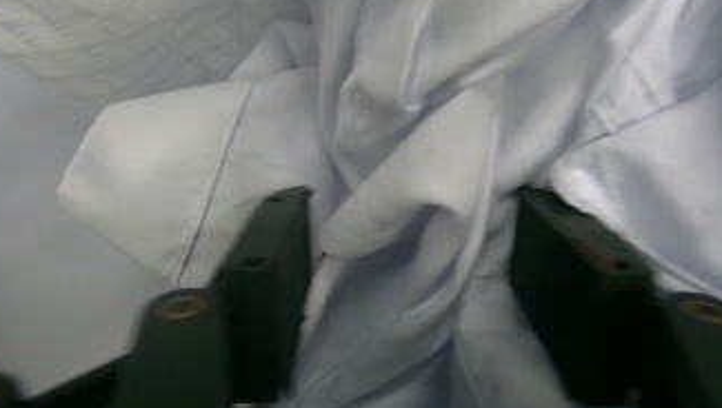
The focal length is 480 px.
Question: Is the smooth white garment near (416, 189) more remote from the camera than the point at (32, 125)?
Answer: No

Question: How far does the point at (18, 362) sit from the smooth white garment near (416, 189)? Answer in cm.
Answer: It comes to 12.0 cm.

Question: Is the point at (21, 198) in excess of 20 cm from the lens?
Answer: No

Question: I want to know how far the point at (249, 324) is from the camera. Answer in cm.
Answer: Somewhere near 7.1 cm.

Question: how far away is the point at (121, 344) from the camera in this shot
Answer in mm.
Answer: 131 mm, roughly.

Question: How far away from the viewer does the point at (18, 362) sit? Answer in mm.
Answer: About 129 mm from the camera.

